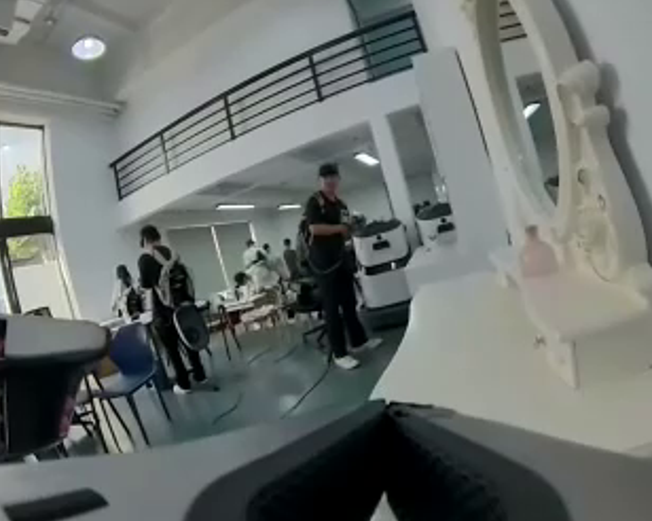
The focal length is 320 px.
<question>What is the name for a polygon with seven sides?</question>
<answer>A seven-sided polygon is called a heptagon.</answer>
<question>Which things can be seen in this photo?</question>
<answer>People, chairs, tables, a dark railing, windows, ceiling lights, floor cables, white-and-black equipment and a white vanity with a mirror are in view.</answer>
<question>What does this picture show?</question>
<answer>It shows a bright, white-walled indoor workspace with a railed upper level, several people standing or working near tables and equipment, and a white vanity with an ornate mirror on the right.</answer>
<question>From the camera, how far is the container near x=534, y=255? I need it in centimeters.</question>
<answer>57</answer>
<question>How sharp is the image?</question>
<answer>It is rather soft and blurry, with little fine detail.</answer>
